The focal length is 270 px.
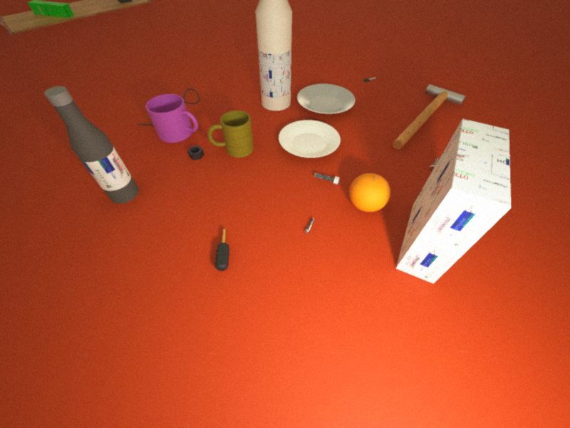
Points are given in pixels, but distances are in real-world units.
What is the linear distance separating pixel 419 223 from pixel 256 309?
296 mm

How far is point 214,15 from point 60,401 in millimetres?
1572

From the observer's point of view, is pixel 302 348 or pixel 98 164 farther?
pixel 98 164

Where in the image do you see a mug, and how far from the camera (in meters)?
(171, 121), 0.666 meters

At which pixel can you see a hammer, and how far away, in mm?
[427, 112], 755 mm

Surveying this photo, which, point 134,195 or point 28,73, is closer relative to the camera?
point 134,195

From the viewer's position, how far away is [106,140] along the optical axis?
0.491 metres

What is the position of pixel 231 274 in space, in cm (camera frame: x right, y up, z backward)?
(-9.4, -10.6, -47.8)

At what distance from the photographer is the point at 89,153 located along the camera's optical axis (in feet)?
1.558

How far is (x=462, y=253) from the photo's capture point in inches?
15.31

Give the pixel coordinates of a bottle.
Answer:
(93, 148)

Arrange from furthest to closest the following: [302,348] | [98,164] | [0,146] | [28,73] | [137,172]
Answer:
1. [28,73]
2. [0,146]
3. [137,172]
4. [98,164]
5. [302,348]

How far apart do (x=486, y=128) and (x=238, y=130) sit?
18.15 inches

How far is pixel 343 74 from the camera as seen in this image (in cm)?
95.0

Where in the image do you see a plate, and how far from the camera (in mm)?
(325, 98), 840 mm

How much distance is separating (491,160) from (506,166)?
0.018 metres

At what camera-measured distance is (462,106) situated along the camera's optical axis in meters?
0.821

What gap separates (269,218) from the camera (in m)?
0.555

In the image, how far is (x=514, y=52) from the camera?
106.8 centimetres

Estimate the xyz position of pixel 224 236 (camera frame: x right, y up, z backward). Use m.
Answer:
(-0.113, -0.042, -0.509)

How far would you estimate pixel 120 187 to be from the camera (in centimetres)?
55.0
